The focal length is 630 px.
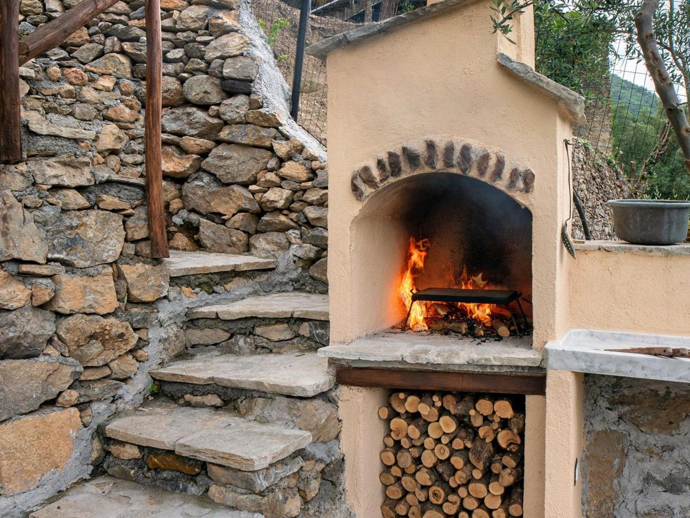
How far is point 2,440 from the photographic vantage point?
2.96 meters

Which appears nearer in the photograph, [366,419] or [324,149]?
[366,419]

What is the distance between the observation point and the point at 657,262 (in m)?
3.53

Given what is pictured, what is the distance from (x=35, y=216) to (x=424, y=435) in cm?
248

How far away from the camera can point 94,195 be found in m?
3.44

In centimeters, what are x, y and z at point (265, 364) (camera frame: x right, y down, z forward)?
(-47, 63, 376)

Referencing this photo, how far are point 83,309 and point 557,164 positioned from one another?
2593 millimetres

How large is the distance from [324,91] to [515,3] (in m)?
5.49

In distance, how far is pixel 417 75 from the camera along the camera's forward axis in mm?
3391

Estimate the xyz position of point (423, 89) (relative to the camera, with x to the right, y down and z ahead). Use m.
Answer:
(0.42, -0.92, 3.38)

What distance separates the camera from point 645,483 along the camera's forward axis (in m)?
3.67

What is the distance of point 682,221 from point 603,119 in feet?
10.9

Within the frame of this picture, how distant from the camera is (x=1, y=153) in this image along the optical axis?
2971 mm

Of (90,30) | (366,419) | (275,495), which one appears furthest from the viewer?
(90,30)

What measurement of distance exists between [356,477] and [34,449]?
172cm

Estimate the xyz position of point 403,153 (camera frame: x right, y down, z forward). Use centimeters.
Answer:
(32, -57, 341)

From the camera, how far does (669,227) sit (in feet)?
11.8

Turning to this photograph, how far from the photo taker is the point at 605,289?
367 cm

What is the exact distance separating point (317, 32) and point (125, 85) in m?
6.29

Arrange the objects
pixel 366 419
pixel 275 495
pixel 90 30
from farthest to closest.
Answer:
1. pixel 90 30
2. pixel 366 419
3. pixel 275 495

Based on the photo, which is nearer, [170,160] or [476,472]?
[476,472]

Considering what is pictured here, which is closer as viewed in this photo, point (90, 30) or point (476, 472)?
point (476, 472)

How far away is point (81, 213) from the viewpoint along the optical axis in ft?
11.0
